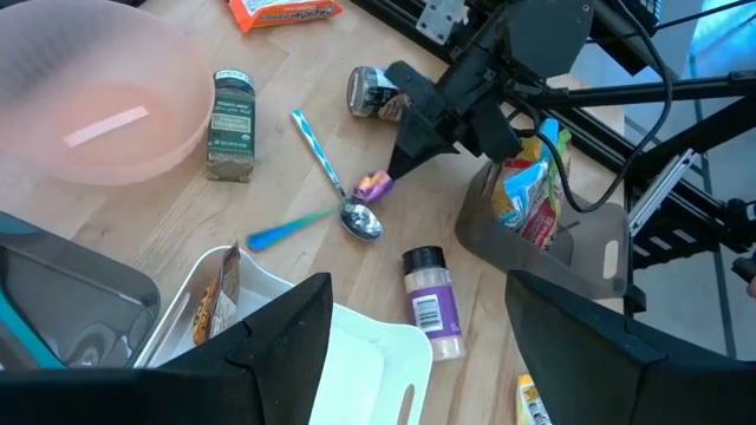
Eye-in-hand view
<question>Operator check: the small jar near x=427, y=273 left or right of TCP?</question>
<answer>right</answer>
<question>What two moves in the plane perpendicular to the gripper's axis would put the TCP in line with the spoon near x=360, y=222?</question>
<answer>left by 32 millimetres / down by 88 millimetres</answer>
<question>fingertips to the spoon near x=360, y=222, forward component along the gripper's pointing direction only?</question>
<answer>280 millimetres</answer>
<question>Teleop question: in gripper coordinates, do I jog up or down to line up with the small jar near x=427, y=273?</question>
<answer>down</answer>
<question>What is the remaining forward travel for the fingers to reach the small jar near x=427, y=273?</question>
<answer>244 millimetres</answer>
